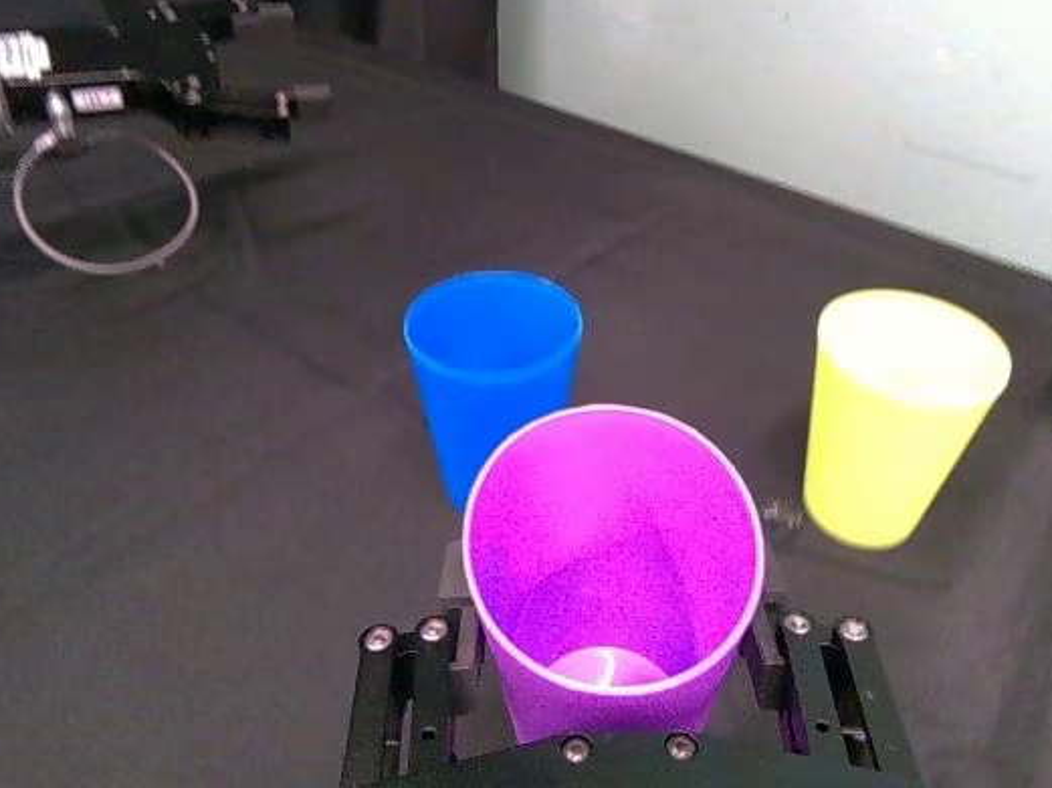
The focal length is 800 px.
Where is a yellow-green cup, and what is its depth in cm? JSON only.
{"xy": [909, 368], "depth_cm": 30.6}
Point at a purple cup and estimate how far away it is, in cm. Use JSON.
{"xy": [614, 540], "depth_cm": 18.7}
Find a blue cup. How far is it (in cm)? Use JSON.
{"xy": [493, 338], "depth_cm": 32.2}
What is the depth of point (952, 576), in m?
0.294
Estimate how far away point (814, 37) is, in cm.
77.8
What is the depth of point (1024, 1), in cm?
64.0
